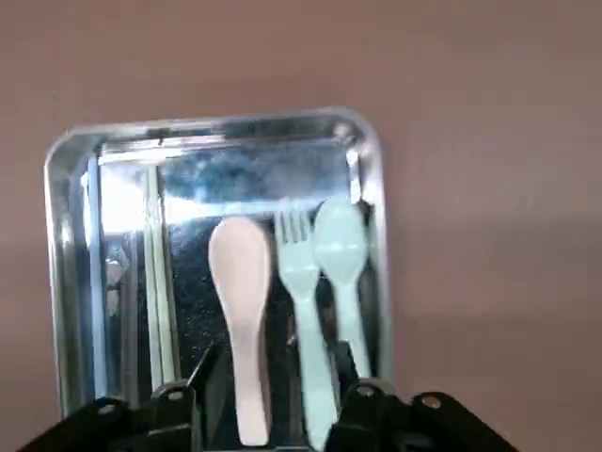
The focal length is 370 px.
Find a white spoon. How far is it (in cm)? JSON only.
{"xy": [239, 249], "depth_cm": 21.7}
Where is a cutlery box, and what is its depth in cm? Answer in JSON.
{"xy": [239, 165], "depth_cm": 24.0}
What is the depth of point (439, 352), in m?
0.236
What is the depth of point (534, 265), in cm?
23.4
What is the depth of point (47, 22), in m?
0.245
